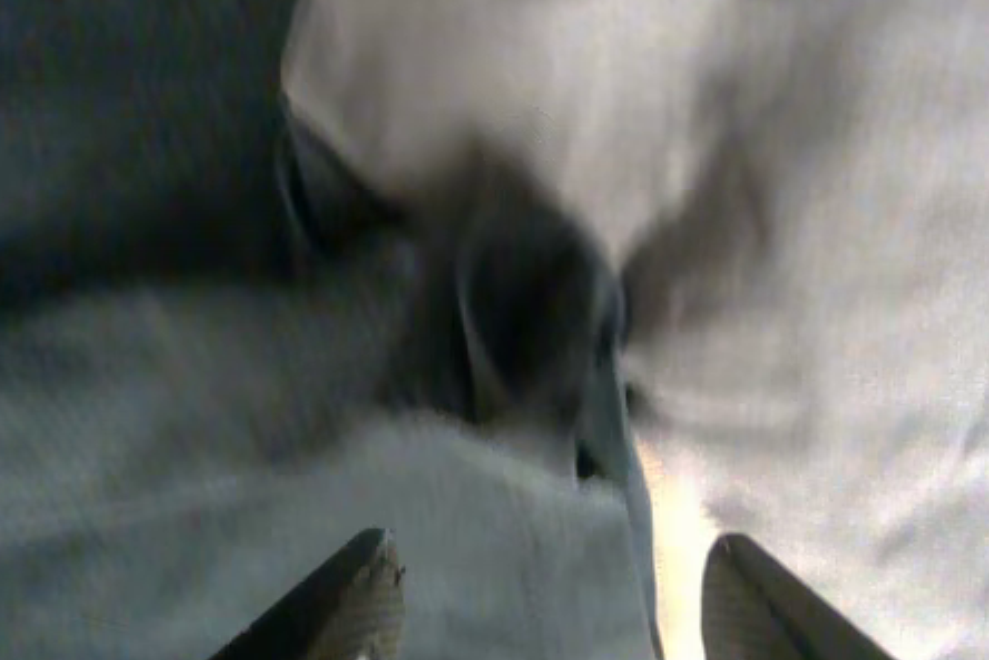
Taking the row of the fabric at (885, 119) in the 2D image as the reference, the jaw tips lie below it.
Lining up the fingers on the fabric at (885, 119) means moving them 1.7 inches right and 2.1 inches up.
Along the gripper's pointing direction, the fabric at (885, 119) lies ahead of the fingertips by 0.9 inches.
